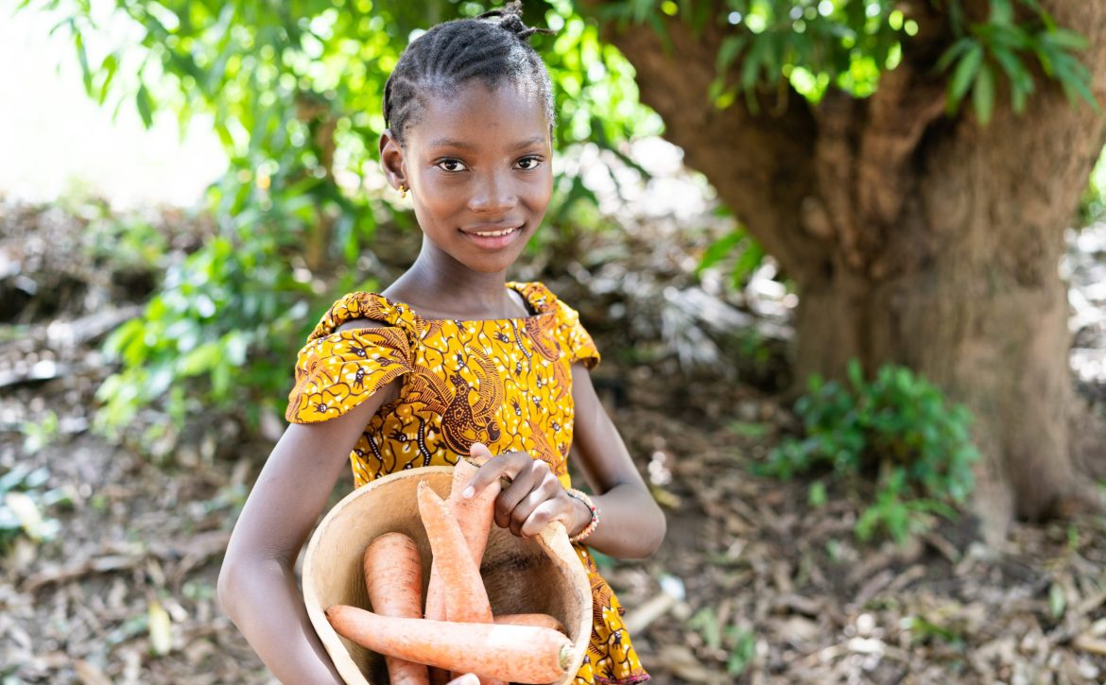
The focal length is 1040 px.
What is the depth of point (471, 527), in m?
1.12
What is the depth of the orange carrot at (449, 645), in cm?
103.8
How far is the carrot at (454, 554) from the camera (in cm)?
107.9
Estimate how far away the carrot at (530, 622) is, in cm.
111.3
